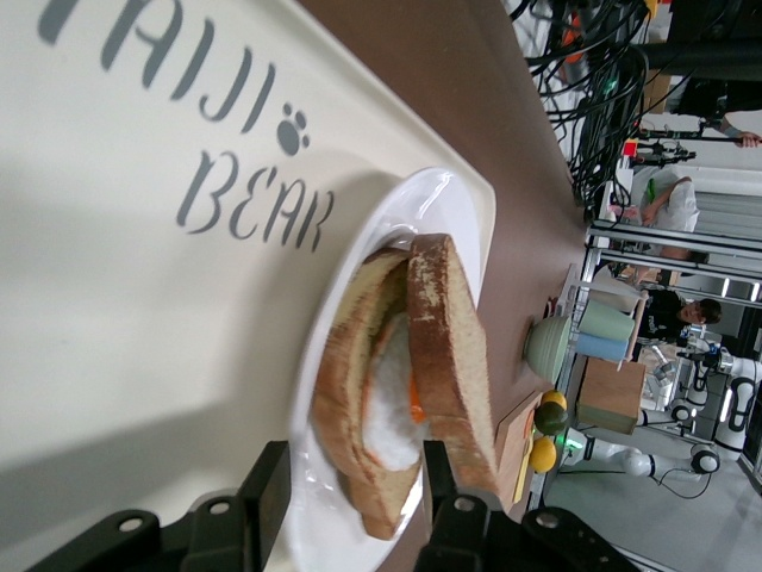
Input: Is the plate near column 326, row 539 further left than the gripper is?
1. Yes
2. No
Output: 1
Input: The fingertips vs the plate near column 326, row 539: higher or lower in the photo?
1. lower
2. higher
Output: 2
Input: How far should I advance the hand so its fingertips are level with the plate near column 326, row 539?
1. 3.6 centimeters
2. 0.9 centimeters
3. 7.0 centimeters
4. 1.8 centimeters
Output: 3
